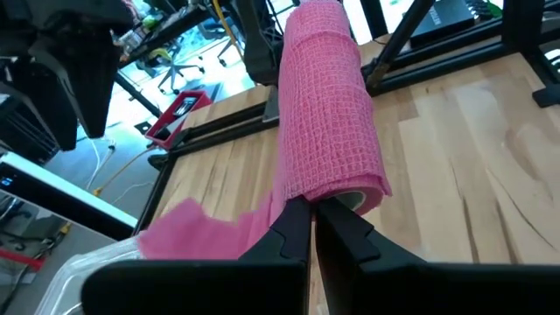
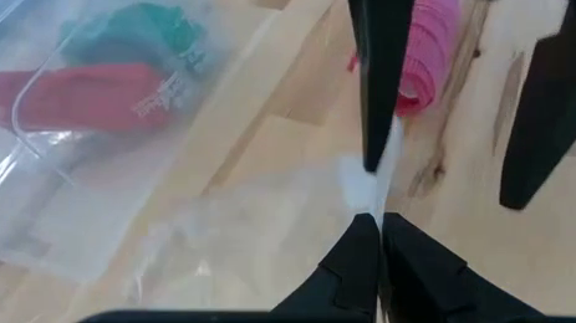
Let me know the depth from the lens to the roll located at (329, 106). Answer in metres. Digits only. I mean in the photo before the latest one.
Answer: 0.11
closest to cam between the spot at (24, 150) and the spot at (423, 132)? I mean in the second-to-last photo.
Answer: spot at (423, 132)
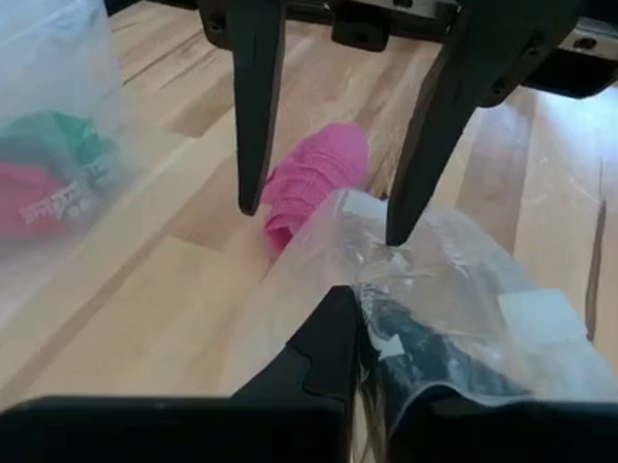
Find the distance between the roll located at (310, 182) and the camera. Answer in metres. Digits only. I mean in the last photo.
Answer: 0.30
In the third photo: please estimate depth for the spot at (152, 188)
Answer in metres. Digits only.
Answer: 0.36
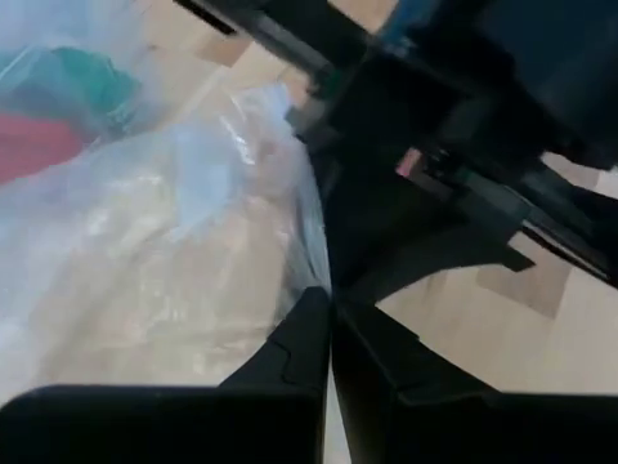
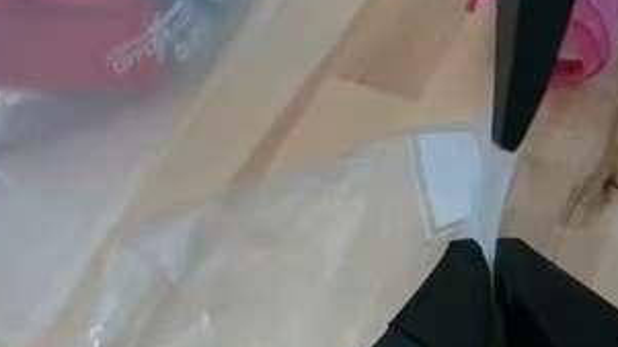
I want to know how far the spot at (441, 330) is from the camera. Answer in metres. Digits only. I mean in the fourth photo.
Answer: 0.23
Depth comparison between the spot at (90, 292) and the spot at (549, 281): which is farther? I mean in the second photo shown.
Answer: spot at (90, 292)
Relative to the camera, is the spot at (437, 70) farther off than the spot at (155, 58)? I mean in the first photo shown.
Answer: No
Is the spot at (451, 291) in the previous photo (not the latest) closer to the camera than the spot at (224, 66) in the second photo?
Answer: Yes
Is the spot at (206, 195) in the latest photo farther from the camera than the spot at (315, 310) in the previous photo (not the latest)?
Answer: Yes
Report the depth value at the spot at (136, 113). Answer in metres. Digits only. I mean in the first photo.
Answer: 3.54
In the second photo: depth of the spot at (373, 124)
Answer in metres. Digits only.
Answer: 0.14
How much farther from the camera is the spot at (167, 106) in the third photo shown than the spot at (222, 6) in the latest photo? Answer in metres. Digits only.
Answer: 0.13
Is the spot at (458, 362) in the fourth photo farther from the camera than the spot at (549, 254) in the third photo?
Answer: No
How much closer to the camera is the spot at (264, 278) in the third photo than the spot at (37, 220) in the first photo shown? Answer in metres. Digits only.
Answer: 2.80
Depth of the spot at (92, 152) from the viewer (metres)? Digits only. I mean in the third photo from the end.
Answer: 0.33
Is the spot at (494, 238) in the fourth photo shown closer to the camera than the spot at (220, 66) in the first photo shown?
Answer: Yes
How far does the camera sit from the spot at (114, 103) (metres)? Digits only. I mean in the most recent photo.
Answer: 0.31
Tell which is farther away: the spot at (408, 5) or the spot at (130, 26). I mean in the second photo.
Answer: spot at (130, 26)
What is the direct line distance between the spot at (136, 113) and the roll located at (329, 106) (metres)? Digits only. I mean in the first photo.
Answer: 3.94
